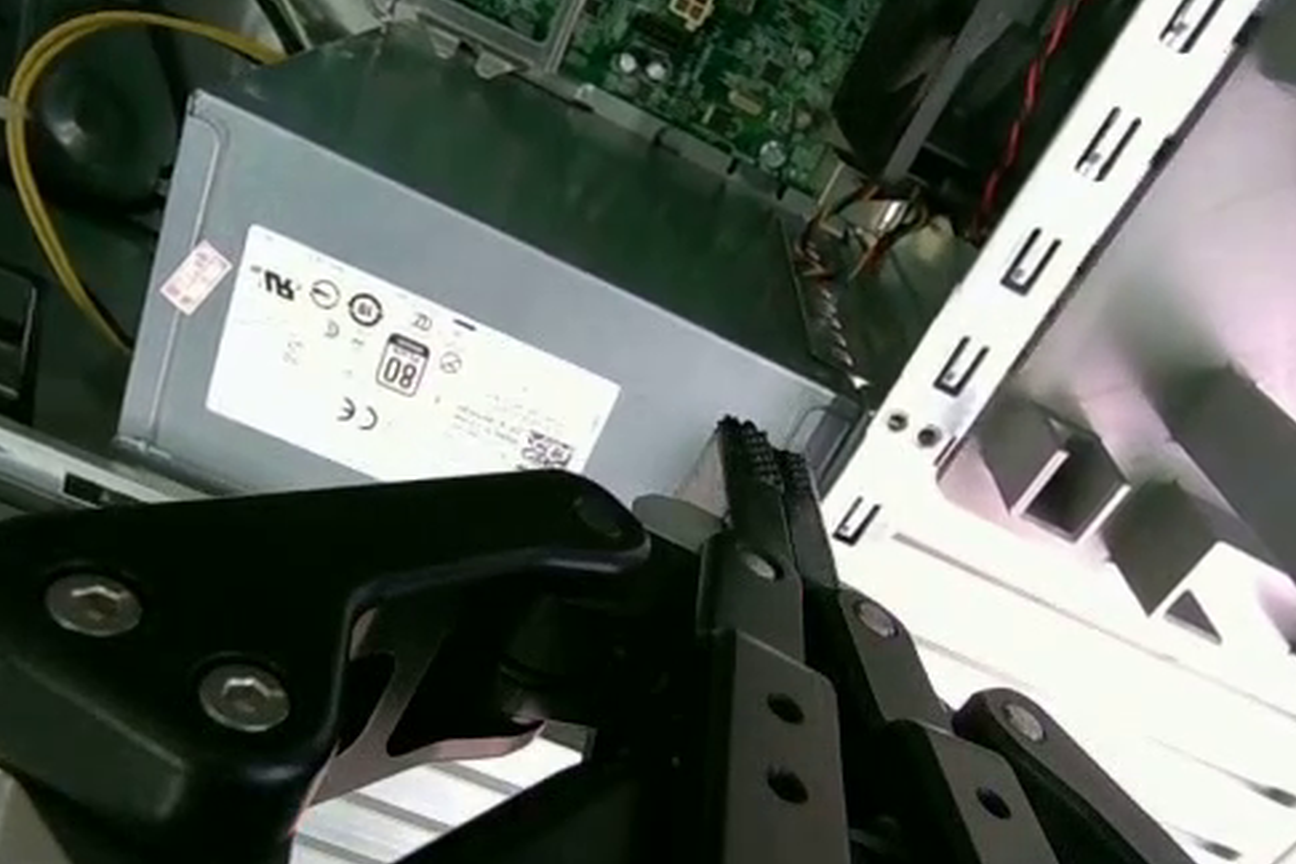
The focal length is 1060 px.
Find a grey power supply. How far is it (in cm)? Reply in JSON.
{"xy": [425, 273], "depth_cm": 20.5}
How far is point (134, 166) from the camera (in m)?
0.34
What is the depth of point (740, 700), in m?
0.09
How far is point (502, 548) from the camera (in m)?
0.10
